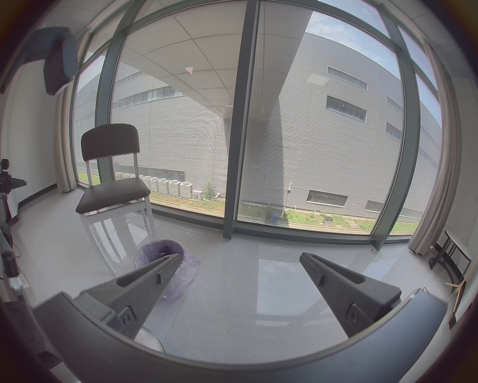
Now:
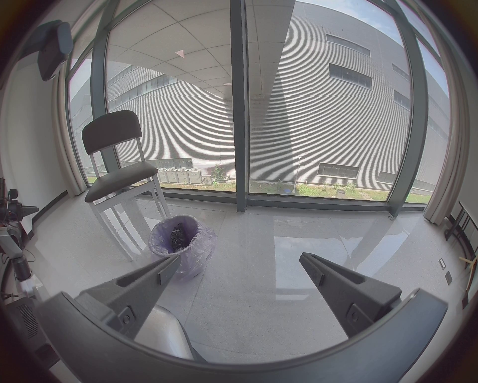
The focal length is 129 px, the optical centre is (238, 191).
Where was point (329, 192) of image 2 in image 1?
[317, 219]
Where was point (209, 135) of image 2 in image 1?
[204, 153]
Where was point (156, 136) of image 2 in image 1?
[151, 146]
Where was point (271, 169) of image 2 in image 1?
[261, 193]
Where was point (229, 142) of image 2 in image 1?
[223, 161]
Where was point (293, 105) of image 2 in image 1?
[289, 133]
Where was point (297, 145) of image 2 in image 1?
[289, 171]
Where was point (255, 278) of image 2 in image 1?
[237, 301]
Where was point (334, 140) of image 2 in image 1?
[325, 169]
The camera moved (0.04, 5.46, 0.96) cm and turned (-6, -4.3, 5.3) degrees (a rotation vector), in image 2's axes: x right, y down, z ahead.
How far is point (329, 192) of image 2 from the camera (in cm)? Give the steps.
Match in image 1: (317, 219)
Lens distortion: too large to triangulate
Estimated depth ≈ 90.0 cm
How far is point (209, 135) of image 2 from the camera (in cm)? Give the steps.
Match in image 1: (204, 153)
Lens distortion: small
Without the rotation = (204, 153) rotated by (6, 4.3, -5.3) degrees = (209, 142)
Parallax in y = 142 - 135 = 7 px, too small to triangulate
Estimated depth ≈ 87.1 cm
